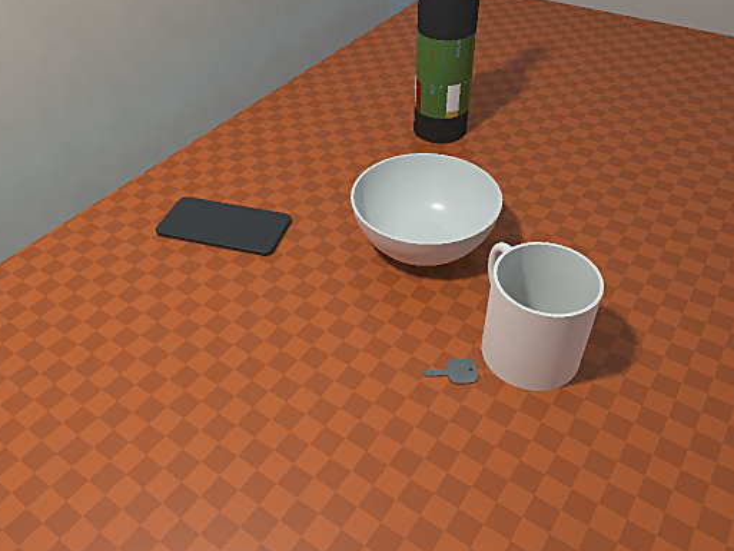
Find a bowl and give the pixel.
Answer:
(425, 206)

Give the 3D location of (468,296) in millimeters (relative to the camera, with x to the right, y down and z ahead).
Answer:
(107, 22, 678)

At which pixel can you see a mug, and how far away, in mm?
(534,335), 542 mm

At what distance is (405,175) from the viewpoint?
76.3 cm

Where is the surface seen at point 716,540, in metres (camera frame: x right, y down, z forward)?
(0.260, 0.197, 0.494)

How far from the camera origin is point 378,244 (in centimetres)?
67.0

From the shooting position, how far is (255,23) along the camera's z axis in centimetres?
114.8

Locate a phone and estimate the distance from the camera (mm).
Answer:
(225, 225), 757 mm

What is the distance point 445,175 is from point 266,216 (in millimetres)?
221

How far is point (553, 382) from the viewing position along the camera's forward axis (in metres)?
0.58

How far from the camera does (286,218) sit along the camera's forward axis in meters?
0.77

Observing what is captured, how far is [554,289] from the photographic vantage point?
2.024ft

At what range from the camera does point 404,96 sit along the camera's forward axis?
39.02 inches

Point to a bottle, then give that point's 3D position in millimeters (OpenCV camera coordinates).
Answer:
(447, 33), at (99, -300, 781)

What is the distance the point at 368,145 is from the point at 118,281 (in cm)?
38.8

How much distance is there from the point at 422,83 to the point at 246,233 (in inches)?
12.39

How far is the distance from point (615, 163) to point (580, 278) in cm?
33.2

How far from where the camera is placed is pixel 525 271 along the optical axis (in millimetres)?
608
